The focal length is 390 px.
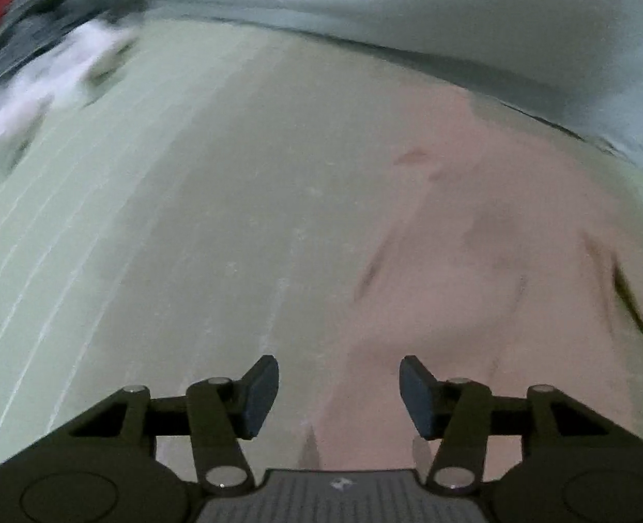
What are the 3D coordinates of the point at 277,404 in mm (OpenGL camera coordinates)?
(-28, -89, -228)

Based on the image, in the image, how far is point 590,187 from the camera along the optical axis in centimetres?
43.5

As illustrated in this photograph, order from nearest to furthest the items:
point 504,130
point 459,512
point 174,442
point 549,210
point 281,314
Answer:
point 459,512
point 174,442
point 281,314
point 549,210
point 504,130

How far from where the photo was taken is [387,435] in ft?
0.728

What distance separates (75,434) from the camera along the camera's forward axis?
0.070 m

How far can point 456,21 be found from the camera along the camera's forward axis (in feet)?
1.377

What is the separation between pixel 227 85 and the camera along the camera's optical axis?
42.1 cm

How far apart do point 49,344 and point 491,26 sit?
0.586 meters

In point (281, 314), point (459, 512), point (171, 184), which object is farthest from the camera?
point (171, 184)

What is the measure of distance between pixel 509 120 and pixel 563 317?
0.323 metres

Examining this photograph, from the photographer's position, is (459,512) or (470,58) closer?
(459,512)

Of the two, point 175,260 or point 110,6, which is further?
point 110,6

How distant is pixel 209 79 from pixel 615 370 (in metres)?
0.550

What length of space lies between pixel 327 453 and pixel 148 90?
429 mm

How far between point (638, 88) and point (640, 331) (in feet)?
1.248

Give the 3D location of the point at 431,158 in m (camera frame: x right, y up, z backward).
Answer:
(0.116, 0.111, -0.390)

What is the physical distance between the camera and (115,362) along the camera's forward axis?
226 mm

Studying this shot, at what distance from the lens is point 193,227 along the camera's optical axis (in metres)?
0.297

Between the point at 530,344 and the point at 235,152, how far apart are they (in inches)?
12.38

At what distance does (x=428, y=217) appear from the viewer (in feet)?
1.109

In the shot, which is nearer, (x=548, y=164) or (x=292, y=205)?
(x=292, y=205)

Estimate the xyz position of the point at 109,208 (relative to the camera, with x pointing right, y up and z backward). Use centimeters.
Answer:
(-18.3, 4.7, -29.6)

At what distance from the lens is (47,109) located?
0.352 meters
